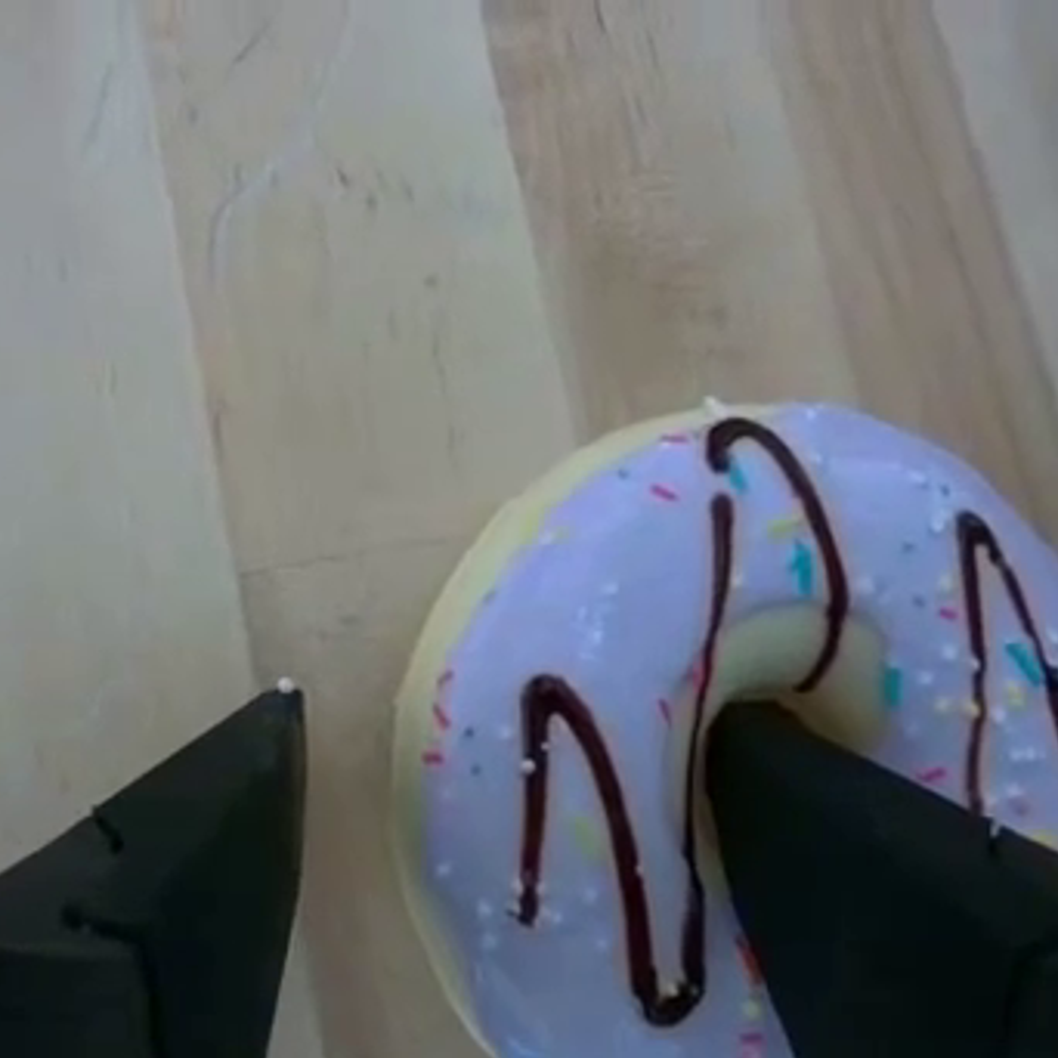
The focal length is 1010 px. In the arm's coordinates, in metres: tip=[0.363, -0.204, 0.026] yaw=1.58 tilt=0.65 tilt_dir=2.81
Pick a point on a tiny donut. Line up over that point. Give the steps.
Tiny donut: at (762, 552)
Where the gripper would land: (523, 740)
Gap right in the picture: about 0.019 m
Gap up in the picture: about 0.017 m
Picture right, in the arm's axes = (cos(yaw), sin(yaw)) = (cos(1.58), sin(1.58)) = (-0.009, 1.000)
Picture up, in the arm's axes = (-sin(yaw), cos(yaw)) = (-1.000, -0.009)
Move = gap right * picture right + gap up * picture up = 0.019 * (-0.009, 1.000) + 0.017 * (-1.000, -0.009) = (-0.017, 0.019) m
New position = tip + move = (0.363, -0.204) + (-0.017, 0.019) = (0.346, -0.185) m
Distance to move = sqrt((-0.017)^2 + 0.019^2) = 0.025 m
Lined up before moving (within 0.02 m)? 0.025 >= 0.02, so no
